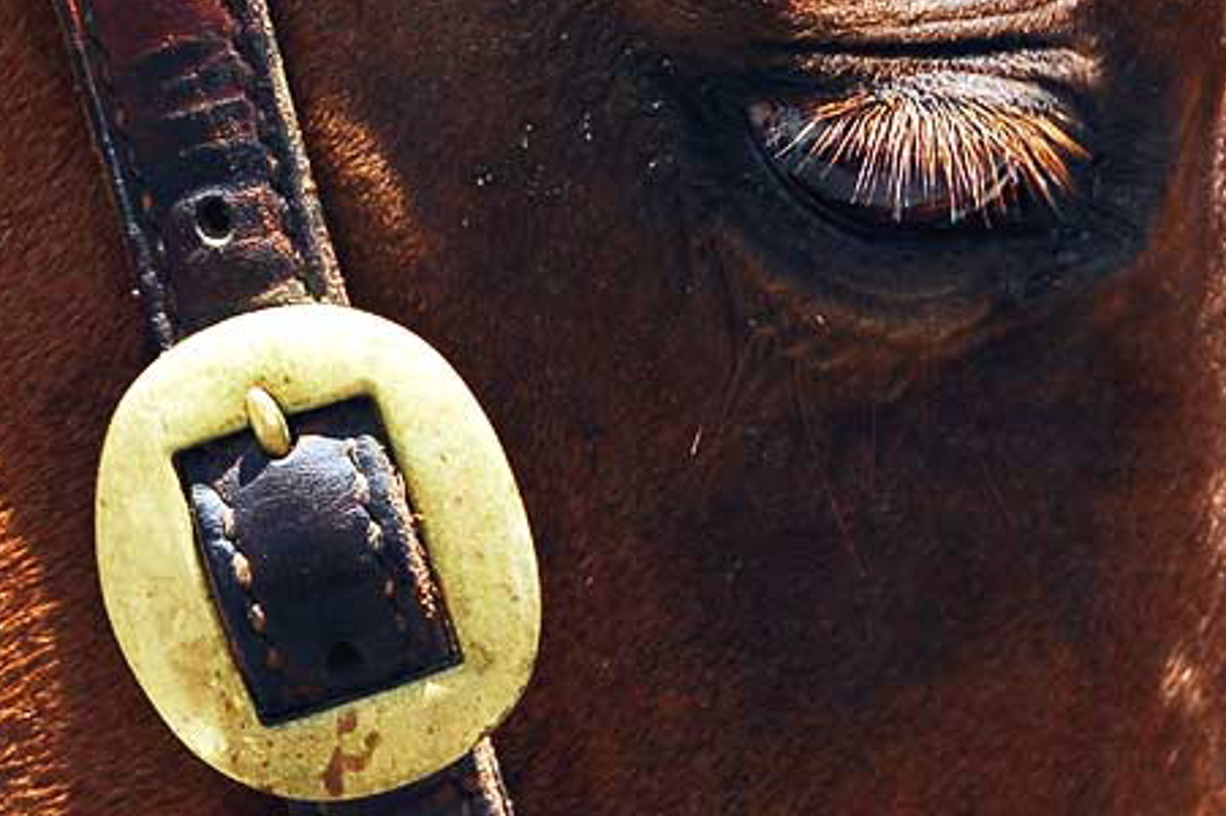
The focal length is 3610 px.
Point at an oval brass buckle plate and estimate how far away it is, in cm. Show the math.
Pixel: (441, 507)
Opposite edges: (224, 322), (414, 779)
Size in the image = √((414 - 224)² + (779 - 322)²) = 495 px
Physical size ≈ 5.6 cm
Distance from the camera = focal length × physical size / size in the image = 3610 × 5.6 / 495 = 40.8 cm
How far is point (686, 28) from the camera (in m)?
0.418
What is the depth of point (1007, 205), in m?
0.431
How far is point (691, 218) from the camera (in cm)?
42.4
